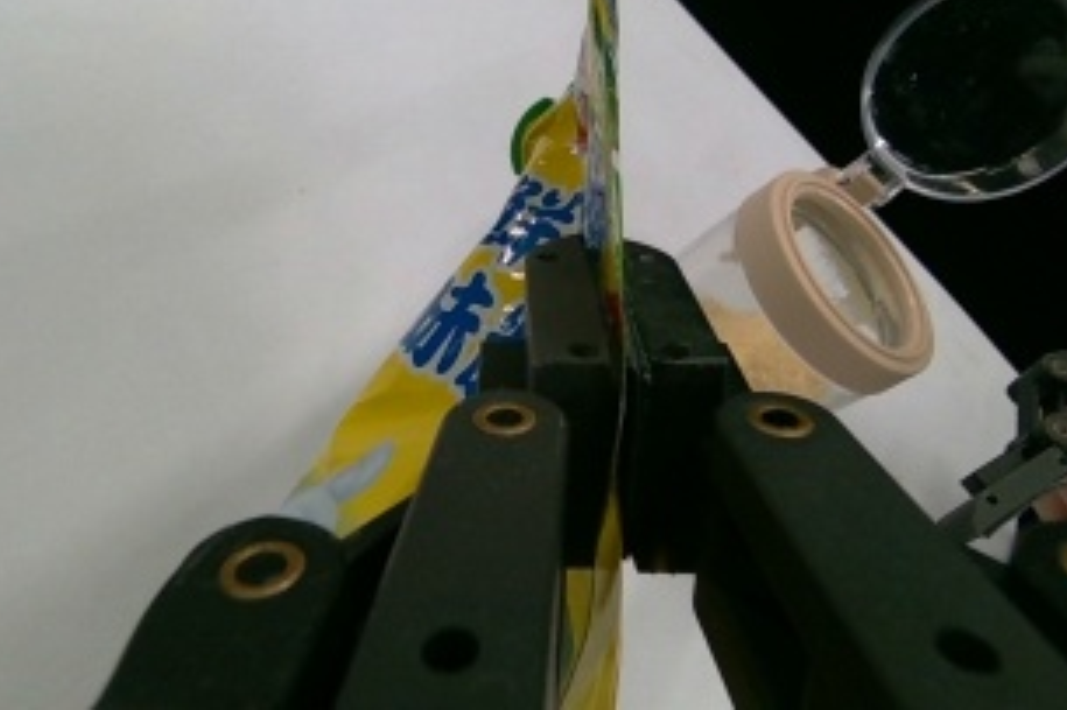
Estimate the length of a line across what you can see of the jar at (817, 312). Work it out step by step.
Actual size ~ 7.3 cm
Edge pixels: (752, 196), (864, 394)
Apparent size = sqrt((864 - 752)**2 + (394 - 196)**2) = 227 px
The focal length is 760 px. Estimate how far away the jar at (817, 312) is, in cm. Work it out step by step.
Depth = focal length * actual size / apparent size = 760 * 7.3 / 227 = 24.4 cm
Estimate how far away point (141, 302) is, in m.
0.209
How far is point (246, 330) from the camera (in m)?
0.222
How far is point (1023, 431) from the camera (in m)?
0.235
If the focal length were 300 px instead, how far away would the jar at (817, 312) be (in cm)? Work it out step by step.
Depth = focal length * actual size / apparent size = 300 * 7.3 / 227 = 9.6 cm
